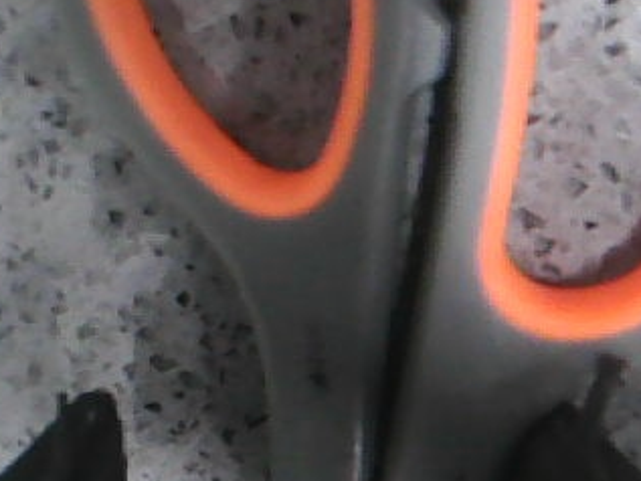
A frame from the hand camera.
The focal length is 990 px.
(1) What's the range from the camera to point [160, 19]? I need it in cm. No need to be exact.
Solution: Looks like 11 cm.
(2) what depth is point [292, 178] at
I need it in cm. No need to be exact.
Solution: It's about 11 cm away.
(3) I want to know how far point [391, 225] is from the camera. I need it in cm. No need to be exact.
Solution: Its depth is about 11 cm.
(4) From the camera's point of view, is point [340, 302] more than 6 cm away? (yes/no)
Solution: Yes
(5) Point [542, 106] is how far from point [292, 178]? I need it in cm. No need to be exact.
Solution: Around 3 cm.
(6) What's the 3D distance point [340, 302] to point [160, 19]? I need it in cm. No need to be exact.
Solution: ~4 cm
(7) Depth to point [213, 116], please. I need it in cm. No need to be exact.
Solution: Looks like 12 cm.
